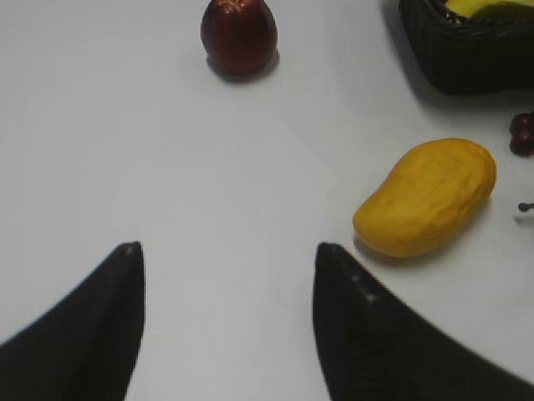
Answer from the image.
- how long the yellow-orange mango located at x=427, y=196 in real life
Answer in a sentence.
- The longest visible dimension of the yellow-orange mango located at x=427, y=196 is 0.110 m.
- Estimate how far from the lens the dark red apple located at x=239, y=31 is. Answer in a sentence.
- Measured from the camera, the dark red apple located at x=239, y=31 is 0.448 m away.
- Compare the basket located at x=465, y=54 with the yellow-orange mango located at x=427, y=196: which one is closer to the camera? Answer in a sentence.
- Of the basket located at x=465, y=54 and the yellow-orange mango located at x=427, y=196, the shallower in depth is the yellow-orange mango.
